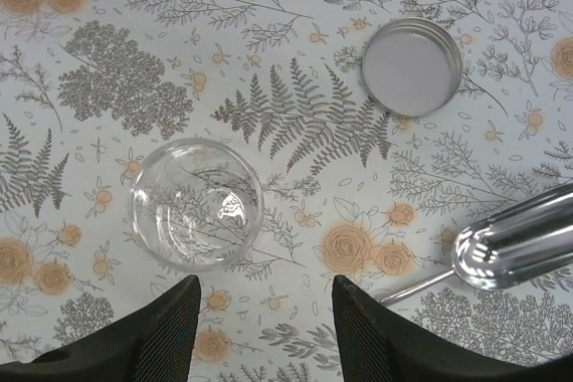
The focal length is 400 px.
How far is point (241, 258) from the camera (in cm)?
33.7
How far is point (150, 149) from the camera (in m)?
0.342
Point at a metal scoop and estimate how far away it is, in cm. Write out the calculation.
Position in the image: (537, 236)
Edge pixels: (475, 223), (503, 287)
Size in pixels = √((503 - 475)² + (287 - 223)²) = 70 px
Physical size ≈ 5.5 cm
Depth = focal length × physical size / size in pixels = 400 × 5.5 / 70 = 31.4 cm
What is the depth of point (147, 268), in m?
0.336
